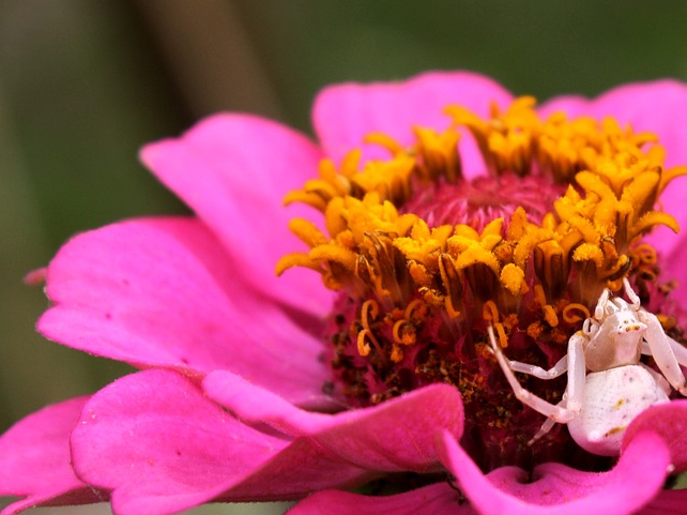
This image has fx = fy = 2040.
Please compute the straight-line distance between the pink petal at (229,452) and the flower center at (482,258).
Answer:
about 17 mm
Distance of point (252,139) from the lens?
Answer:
about 128 mm
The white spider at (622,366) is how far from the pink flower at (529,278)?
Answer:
about 9 mm
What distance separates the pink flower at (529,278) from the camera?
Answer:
about 113 mm
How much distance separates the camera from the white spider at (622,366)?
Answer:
about 107 mm
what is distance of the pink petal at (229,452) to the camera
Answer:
about 105 mm
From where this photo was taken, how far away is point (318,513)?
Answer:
about 98 mm
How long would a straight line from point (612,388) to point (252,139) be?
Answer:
about 35 mm
